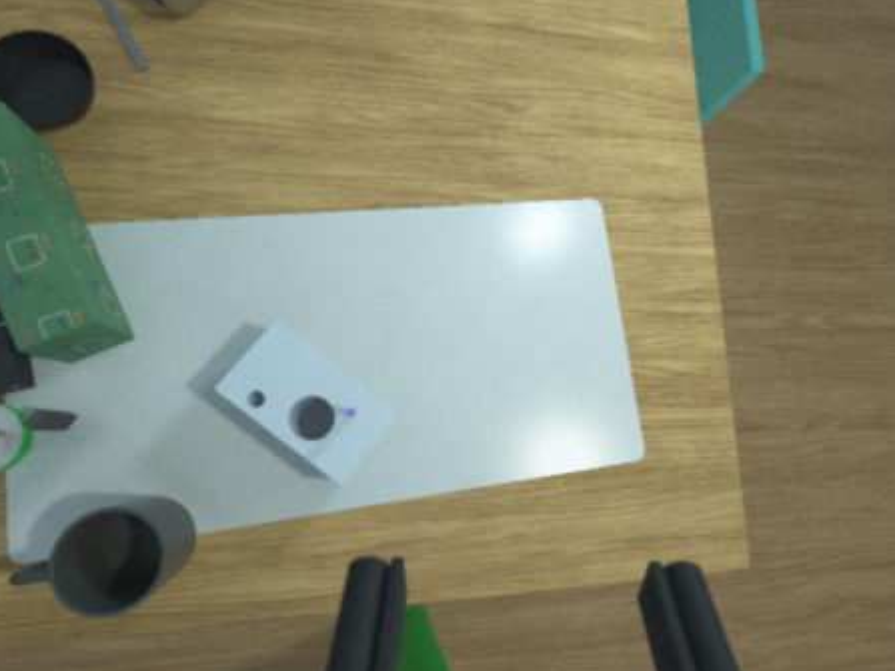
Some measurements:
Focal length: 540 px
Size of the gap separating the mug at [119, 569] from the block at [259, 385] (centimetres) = 9.4
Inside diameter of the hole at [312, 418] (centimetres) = 3.6
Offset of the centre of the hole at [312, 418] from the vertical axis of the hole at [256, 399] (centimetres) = 4.5
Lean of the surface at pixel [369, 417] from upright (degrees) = 90
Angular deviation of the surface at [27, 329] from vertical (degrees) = 90
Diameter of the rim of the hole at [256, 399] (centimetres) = 1.3
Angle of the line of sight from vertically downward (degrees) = 14
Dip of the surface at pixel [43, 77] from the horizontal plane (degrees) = 0
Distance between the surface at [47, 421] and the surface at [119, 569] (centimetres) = 13.2
